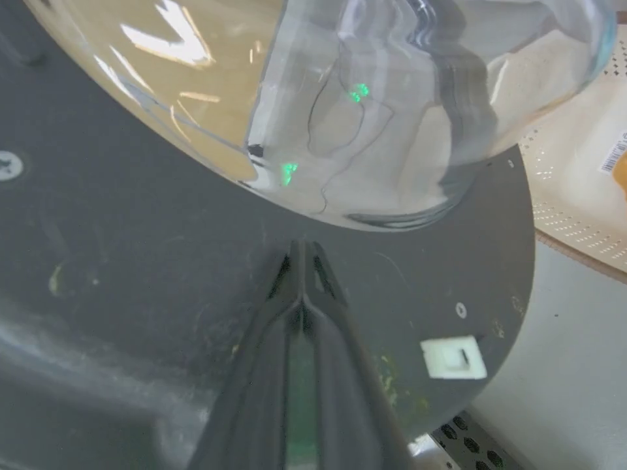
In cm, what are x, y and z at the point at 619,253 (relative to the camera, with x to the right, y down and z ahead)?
(32.4, 2.0, 34.7)

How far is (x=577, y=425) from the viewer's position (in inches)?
18.31

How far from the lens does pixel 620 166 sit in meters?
0.401

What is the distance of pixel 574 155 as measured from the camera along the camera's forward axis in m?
0.463

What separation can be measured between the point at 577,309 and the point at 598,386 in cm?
10.5

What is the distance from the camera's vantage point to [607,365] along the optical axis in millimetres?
443

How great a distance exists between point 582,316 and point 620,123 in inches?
10.51

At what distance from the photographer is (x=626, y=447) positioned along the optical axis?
16.47 inches

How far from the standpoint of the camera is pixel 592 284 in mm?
458

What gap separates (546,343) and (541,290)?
8.1cm

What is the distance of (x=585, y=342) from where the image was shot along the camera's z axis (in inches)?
18.22

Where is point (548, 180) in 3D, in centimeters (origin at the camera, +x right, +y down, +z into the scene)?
(34.7, -8.1, 48.6)

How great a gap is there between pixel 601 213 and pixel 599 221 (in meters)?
0.025

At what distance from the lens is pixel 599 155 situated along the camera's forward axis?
1.441 ft

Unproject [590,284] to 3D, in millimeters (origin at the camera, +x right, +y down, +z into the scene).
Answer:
(386, 70, 459)

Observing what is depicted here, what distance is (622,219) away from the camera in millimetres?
403
